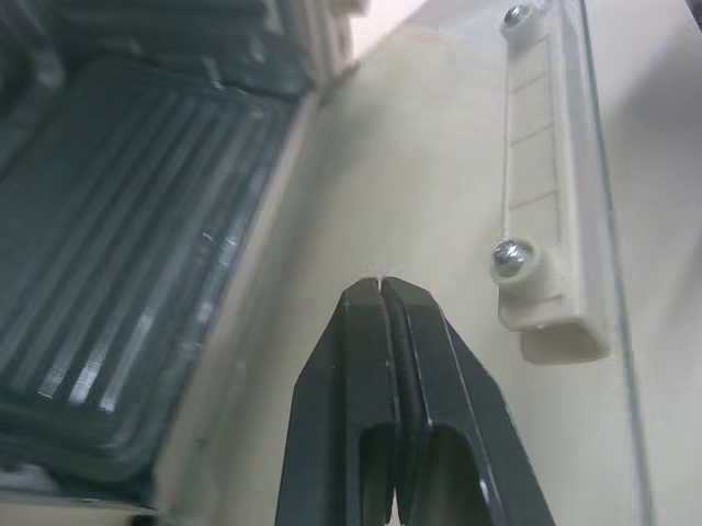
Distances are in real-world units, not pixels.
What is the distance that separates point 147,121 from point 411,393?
9.95 inches

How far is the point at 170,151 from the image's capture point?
0.240 m

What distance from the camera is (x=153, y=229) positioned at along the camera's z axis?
0.210 metres

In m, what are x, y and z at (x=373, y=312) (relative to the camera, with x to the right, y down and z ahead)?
(0.004, 0.008, 0.075)

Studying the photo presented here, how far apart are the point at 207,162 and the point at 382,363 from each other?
0.654ft

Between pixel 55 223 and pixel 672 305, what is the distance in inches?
11.64

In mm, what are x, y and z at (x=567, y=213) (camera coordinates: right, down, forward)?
(47, -11, 93)

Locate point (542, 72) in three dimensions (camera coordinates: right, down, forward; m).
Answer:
(0.055, -0.055, 0.123)

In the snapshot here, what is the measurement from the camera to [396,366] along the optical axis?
6.7 cm

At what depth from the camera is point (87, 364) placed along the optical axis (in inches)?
6.87

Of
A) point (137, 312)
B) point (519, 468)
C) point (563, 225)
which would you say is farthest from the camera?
point (137, 312)

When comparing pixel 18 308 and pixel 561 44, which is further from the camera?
pixel 18 308

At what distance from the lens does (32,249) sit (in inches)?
8.32

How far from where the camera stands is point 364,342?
6.8 cm

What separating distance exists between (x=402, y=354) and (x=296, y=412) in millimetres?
18

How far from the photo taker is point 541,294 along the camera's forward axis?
0.085m

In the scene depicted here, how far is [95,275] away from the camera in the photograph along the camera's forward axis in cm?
20.1

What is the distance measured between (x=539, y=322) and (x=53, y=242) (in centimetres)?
22.7

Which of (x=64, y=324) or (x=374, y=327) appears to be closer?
(x=374, y=327)

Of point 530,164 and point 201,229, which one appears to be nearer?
point 530,164

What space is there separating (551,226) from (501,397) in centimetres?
4.8

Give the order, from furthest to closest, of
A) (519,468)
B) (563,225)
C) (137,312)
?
(137,312) → (563,225) → (519,468)

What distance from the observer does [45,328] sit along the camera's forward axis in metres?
0.187
